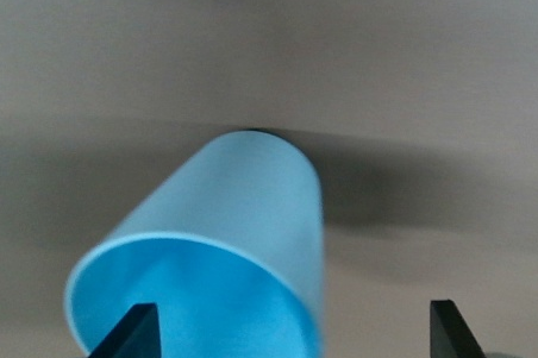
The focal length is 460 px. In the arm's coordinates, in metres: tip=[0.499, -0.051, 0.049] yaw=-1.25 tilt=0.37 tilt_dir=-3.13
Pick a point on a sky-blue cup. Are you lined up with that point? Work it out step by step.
Sky-blue cup: pixel (248, 327)
Going straight down, the gripper lands at: (296, 307)
Error right in the picture ~ -0.020 m
Error up in the picture ~ -0.016 m
Picture right, in the arm's axes = (cos(yaw), sin(yaw)) = (cos(-1.25), sin(-1.25)) = (0.315, -0.949)
Picture up, in the arm's axes = (-sin(yaw), cos(yaw)) = (0.949, 0.315)
Move = error right * picture right + error up * picture up = -0.020 * (0.315, -0.949) + (-0.016) * (0.949, 0.315) = (-0.021, 0.014) m
New position = tip + move = (0.499, -0.051) + (-0.021, 0.014) = (0.478, -0.037) m
Distance to move = sqrt((-0.021)**2 + 0.014**2) = 0.025 m
Lined up (within 0.02 m)? 0.025 >= 0.02, so no
